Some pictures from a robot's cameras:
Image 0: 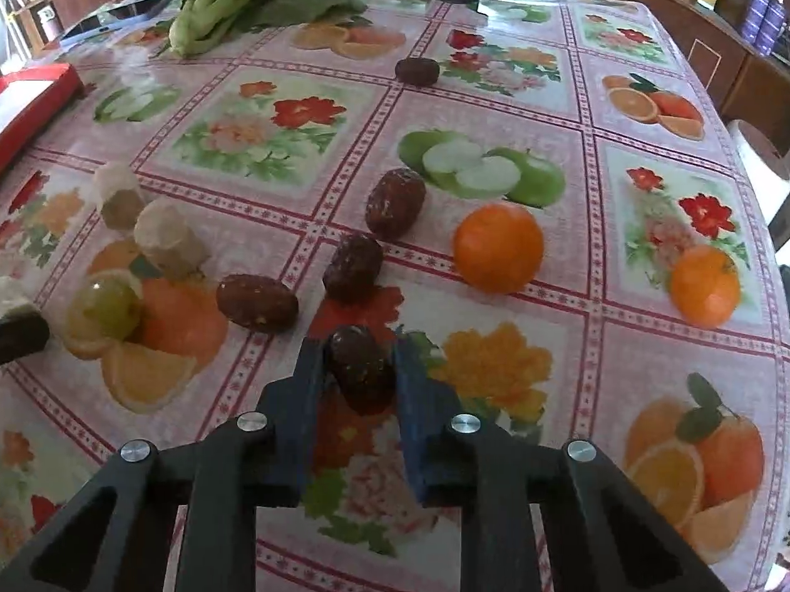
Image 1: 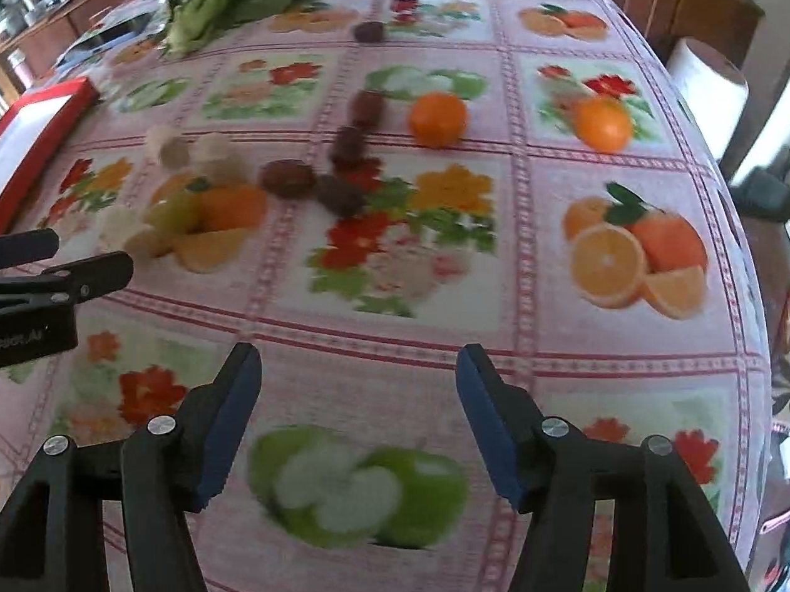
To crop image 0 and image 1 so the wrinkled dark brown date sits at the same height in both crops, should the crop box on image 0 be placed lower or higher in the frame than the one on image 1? lower
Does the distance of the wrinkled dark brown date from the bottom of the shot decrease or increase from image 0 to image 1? increase
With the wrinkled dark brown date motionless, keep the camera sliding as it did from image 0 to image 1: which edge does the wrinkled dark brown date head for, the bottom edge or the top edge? the top edge
